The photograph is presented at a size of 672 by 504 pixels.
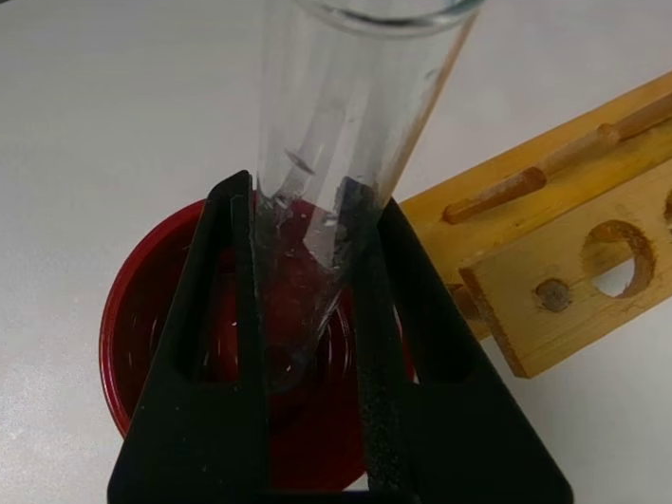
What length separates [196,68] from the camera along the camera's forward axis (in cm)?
26.1

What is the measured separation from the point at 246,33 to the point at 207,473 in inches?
9.29

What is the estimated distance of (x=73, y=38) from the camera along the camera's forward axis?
25.1 cm

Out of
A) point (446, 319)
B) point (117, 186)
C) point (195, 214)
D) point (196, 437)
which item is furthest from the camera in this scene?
point (117, 186)

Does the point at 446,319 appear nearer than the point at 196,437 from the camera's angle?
No

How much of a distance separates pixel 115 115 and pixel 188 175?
41 millimetres

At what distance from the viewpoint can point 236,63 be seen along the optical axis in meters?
0.266

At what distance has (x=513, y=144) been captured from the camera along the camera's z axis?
11.30 inches

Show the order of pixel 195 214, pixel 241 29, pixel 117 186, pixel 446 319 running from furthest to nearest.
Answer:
pixel 241 29 > pixel 117 186 > pixel 195 214 > pixel 446 319

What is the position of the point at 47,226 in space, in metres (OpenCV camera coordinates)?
(-0.118, -0.010, 0.237)

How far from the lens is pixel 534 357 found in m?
0.176

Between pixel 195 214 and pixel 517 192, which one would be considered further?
pixel 517 192

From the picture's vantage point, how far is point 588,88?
0.301 meters

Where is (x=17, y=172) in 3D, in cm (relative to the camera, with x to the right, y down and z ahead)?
(-13.3, -3.3, 23.8)

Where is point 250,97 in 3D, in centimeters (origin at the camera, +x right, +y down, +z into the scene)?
(-3.8, -6.8, 26.5)

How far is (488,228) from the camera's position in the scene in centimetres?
26.0

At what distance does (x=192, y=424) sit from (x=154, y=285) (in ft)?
0.305

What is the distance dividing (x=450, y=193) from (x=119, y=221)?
0.450 feet

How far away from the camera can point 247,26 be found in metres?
0.270

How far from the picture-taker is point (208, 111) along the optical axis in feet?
0.851

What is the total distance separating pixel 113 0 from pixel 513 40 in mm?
186

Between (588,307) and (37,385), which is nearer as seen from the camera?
(588,307)

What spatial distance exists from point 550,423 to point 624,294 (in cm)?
9.9
